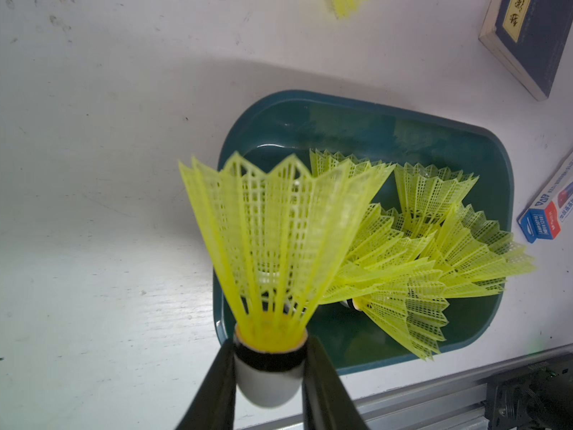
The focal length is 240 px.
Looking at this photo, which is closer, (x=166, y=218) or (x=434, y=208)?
(x=166, y=218)

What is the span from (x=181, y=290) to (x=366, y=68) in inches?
9.48

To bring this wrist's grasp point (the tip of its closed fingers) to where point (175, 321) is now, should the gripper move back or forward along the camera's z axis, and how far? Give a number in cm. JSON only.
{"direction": "forward", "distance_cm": 8.6}

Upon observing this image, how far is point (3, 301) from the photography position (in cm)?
14.3

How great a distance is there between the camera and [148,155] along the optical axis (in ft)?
0.542

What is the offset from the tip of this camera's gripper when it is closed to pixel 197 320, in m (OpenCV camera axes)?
(-0.066, 0.029, 0.092)

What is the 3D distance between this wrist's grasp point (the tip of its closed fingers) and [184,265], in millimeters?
113

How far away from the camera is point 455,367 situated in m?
0.309

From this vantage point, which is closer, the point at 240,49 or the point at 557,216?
the point at 240,49

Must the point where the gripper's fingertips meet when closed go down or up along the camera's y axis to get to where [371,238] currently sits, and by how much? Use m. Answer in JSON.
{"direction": "up", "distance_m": 0.033}

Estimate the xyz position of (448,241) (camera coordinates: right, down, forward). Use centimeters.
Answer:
(12.8, 2.0, 20.0)

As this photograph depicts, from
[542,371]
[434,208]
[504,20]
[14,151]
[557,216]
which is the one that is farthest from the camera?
[542,371]

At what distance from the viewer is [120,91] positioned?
156mm

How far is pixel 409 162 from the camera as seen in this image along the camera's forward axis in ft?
0.755

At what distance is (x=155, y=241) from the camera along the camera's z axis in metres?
0.172

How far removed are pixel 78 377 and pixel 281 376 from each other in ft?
0.596

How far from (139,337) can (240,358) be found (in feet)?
0.478

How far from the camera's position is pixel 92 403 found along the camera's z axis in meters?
0.166

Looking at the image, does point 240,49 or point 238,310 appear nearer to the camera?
point 238,310

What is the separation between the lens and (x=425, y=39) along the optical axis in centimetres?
24.6

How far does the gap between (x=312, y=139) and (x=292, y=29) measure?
0.289 feet

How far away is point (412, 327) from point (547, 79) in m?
0.345

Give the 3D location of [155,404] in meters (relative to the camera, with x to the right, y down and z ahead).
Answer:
(-0.102, 0.137, 0.182)

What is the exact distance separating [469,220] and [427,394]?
0.205 meters

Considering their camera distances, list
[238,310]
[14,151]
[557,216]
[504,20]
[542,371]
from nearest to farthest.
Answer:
[238,310] → [14,151] → [504,20] → [557,216] → [542,371]

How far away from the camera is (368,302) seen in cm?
18.8

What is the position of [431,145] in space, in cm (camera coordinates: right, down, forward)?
(12.0, -5.5, 21.0)
